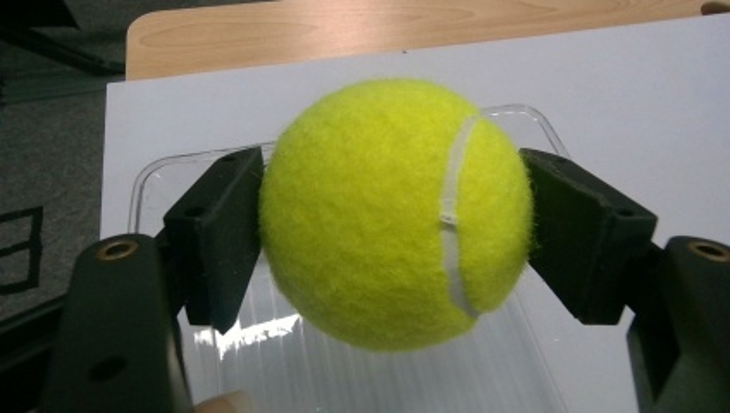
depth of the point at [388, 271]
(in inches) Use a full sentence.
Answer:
The z-distance from the camera to the point at [388, 271] is 3.1 in.
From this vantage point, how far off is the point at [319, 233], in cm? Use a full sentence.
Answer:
In this image, the depth of the point at [319, 233] is roughly 8.2 cm.
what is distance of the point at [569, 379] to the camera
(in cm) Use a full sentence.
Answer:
The distance between the lens and the point at [569, 379] is 17.3 cm.
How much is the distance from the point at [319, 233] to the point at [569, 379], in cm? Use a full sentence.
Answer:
The segment joining the point at [319, 233] and the point at [569, 379] has a length of 15.9 cm.
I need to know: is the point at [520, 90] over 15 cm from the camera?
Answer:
Yes.
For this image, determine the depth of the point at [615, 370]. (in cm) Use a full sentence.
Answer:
The z-distance from the camera to the point at [615, 370] is 17.7 cm.
